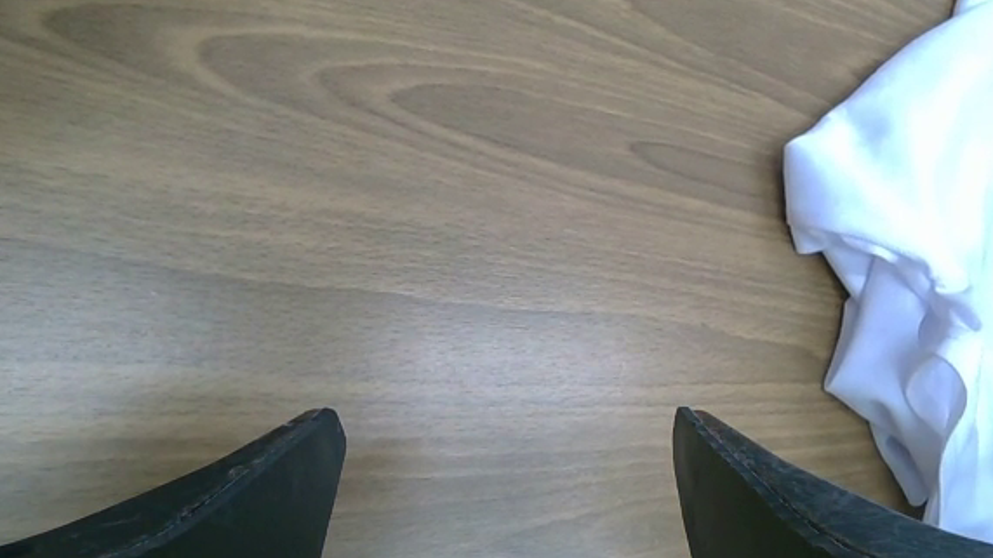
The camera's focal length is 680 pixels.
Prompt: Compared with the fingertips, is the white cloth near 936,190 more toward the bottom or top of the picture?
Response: Top

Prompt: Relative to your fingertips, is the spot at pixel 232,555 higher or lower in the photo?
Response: Lower

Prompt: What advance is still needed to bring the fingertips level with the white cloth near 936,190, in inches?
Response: About 6.2 inches

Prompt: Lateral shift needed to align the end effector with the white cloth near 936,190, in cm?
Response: Right by 18.3 centimetres

